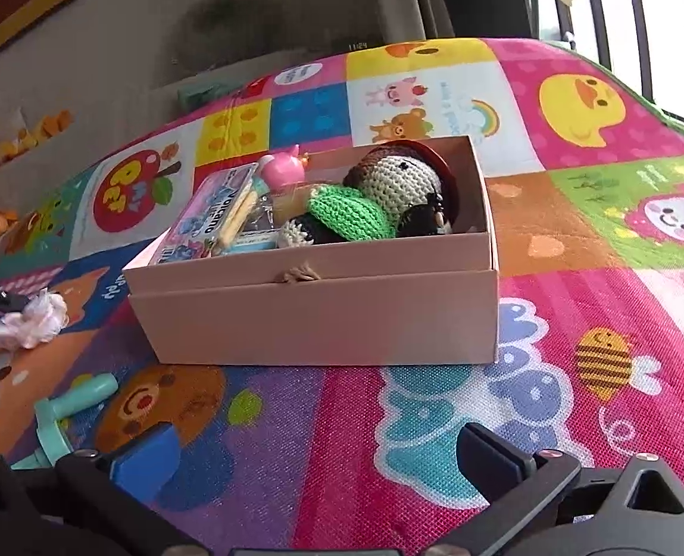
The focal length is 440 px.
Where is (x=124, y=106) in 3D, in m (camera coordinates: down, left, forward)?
(-0.561, 0.675, 1.215)

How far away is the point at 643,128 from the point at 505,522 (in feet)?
1.768

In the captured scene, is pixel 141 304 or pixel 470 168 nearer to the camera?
pixel 141 304

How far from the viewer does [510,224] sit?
1.085 ft

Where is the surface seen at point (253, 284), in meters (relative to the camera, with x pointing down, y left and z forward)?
(0.003, 0.043, 0.213)

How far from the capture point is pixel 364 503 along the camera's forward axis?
0.500 feet

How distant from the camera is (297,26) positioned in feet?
4.042

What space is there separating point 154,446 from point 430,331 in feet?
0.445

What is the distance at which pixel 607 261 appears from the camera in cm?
26.2

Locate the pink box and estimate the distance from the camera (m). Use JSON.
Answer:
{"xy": [316, 315], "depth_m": 0.211}

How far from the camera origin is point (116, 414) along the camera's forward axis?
224 mm

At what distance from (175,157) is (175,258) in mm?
352

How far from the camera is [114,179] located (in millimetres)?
561

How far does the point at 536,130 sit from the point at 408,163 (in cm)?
26.1

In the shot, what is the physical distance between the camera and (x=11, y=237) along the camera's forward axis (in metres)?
0.597

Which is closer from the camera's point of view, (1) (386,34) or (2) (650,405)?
(2) (650,405)

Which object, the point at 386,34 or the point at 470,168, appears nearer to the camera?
the point at 470,168

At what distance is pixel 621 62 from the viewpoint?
263.9cm
